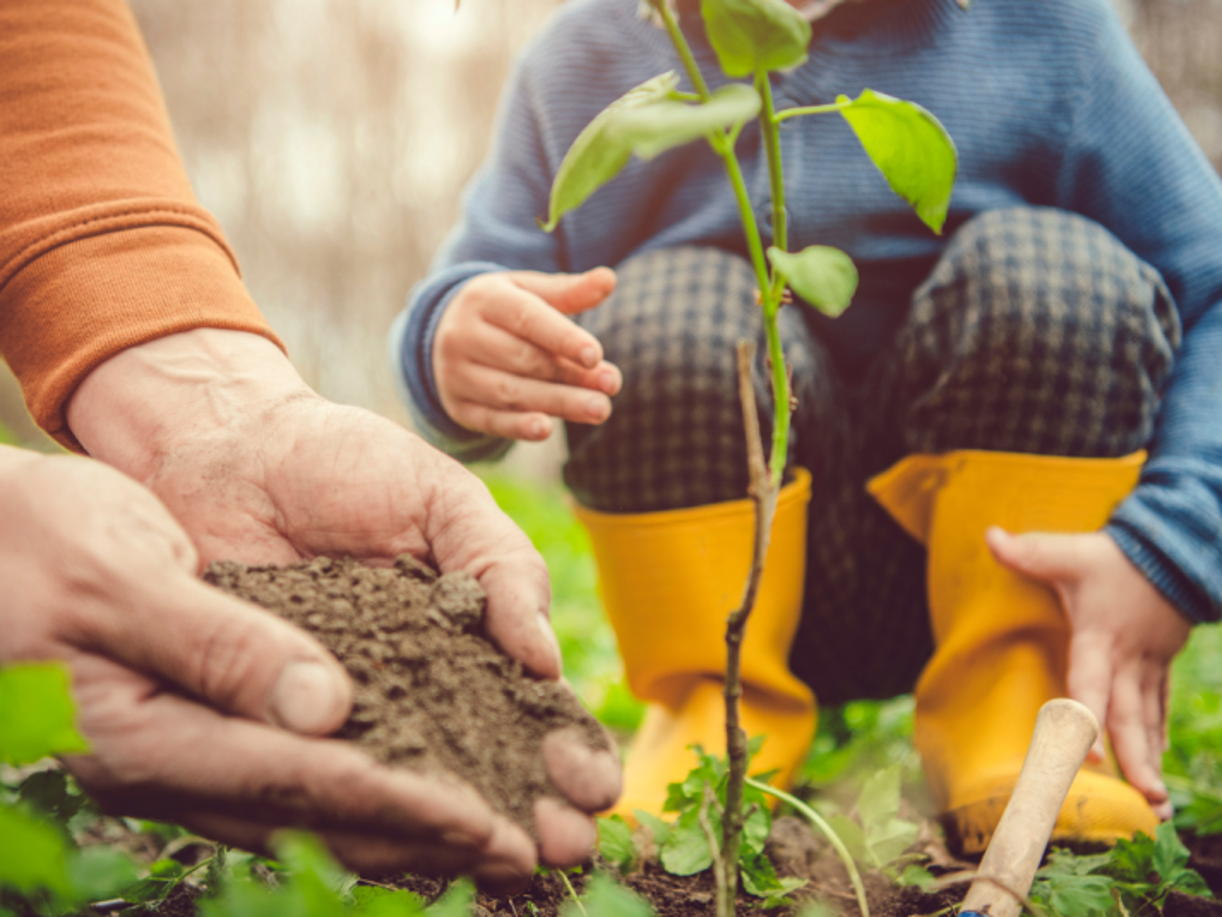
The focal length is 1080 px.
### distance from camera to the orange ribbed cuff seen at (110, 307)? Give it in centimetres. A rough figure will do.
38 centimetres from the camera.

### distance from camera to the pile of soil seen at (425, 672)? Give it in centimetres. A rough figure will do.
31 centimetres from the camera.

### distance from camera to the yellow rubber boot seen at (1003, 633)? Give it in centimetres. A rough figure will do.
48 centimetres from the camera.

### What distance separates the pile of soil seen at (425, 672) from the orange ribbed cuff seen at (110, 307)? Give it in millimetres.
About 184 millimetres apart.

